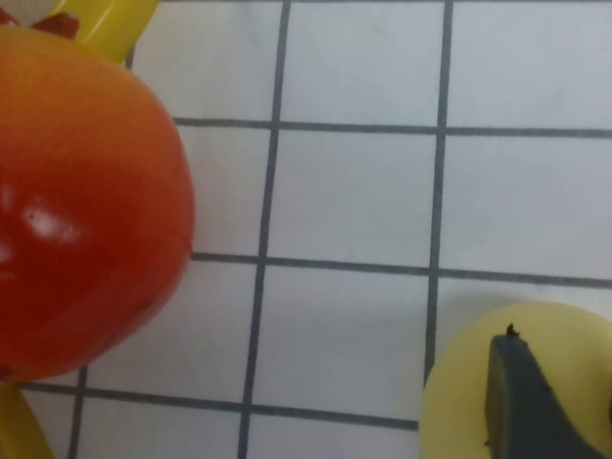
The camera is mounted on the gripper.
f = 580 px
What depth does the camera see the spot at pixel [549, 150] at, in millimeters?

about 155 mm

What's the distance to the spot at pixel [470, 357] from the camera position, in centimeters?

about 12.4 cm

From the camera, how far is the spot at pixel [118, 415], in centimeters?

about 16.5 cm

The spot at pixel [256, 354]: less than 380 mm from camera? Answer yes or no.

yes

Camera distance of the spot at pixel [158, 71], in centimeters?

about 18.4 cm

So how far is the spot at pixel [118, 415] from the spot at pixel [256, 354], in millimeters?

about 43 mm

